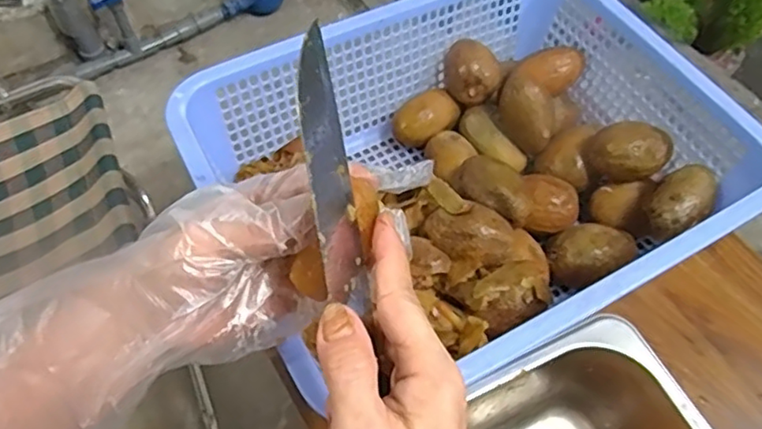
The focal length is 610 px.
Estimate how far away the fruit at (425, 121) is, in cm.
55.9
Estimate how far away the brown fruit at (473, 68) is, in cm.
54.7
